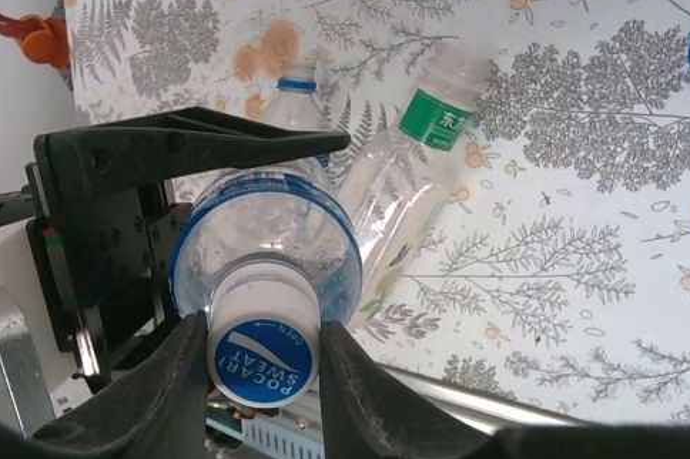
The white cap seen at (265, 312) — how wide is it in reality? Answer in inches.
1.0 in.

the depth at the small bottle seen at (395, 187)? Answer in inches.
16.3 in.

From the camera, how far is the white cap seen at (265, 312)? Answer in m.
0.130 m.

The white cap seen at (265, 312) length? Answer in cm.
3.8 cm.

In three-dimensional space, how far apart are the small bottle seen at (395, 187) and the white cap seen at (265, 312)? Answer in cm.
30.4 cm.

